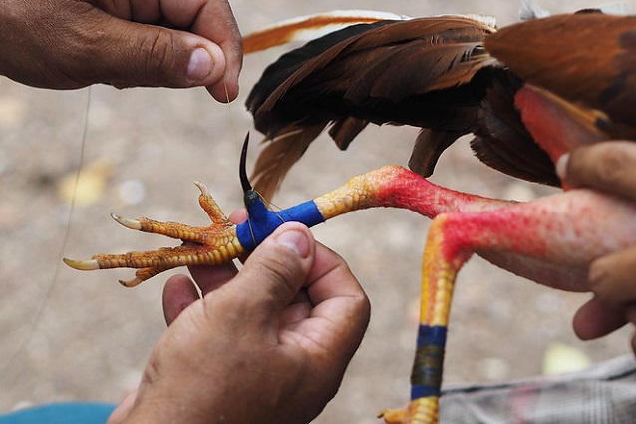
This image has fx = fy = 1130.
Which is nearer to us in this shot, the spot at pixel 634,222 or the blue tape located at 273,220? spot at pixel 634,222
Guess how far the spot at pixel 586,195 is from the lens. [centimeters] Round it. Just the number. 58
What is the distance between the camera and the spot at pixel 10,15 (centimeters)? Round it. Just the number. 71
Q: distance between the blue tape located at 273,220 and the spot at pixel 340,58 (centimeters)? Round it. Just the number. 11
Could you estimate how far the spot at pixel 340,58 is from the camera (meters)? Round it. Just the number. 0.68
